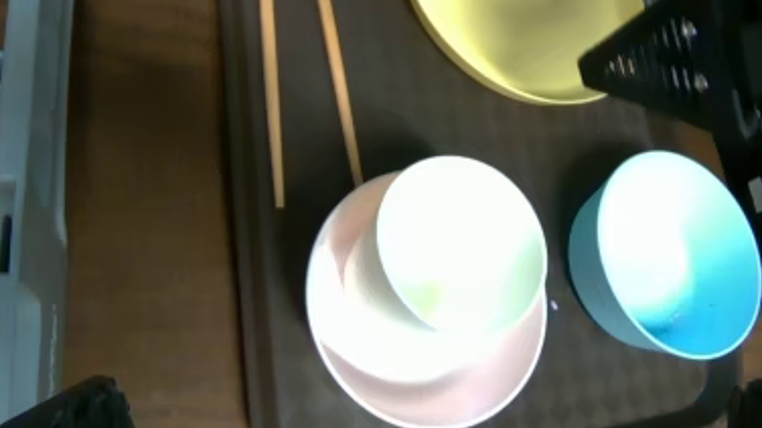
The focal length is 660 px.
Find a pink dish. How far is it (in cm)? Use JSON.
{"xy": [444, 404], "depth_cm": 31.8}
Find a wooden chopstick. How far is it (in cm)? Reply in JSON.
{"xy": [335, 72], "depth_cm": 36.8}
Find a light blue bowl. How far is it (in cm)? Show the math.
Position in the image: (665, 260)
Edges: (595, 193), (747, 333)
Size in pixels = √((747 - 595)² + (333 - 193)²) = 207 px
Actual size ≈ 12.0 cm
Distance from the camera = focal length × actual size / size in pixels = 660 × 12.0 / 207 = 38.3 cm
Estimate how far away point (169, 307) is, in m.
0.30
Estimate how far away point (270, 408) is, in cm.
30.1
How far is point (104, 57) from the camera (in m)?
0.32
